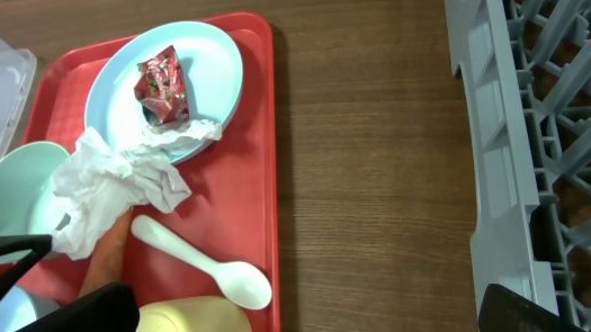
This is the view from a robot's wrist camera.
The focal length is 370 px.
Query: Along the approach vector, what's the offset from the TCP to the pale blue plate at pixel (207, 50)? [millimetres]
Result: 351 mm
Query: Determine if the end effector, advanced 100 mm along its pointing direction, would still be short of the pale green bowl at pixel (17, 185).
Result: Yes
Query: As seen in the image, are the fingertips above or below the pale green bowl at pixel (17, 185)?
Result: Below
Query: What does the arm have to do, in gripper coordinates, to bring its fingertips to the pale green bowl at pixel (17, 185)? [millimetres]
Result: 296 mm left, 99 mm down, 254 mm forward
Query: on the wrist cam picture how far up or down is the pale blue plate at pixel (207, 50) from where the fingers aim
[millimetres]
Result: 21 mm up
